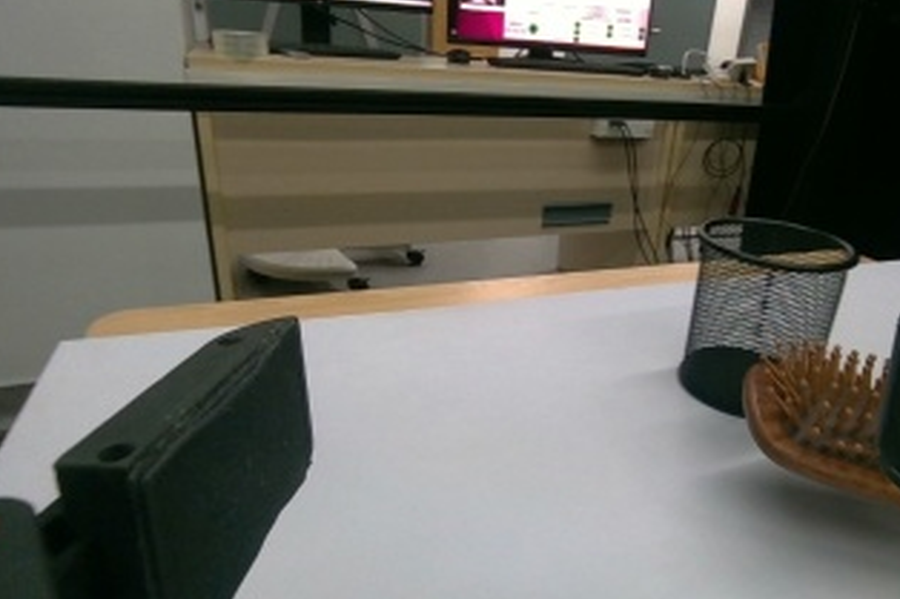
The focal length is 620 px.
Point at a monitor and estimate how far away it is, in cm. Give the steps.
Location: (551, 7)
Edges: (448, 10), (649, 10)
Size in the image = 649 - 448 = 201 px
Actual size: about 59.6 cm
Distance = focal length * actual size / size in the image = 620 * 59.6 / 201 = 183.8 cm
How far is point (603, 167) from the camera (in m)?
1.672
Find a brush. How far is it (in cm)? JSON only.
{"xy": [826, 411], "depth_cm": 28.1}
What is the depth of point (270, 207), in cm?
140.0
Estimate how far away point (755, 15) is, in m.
4.591
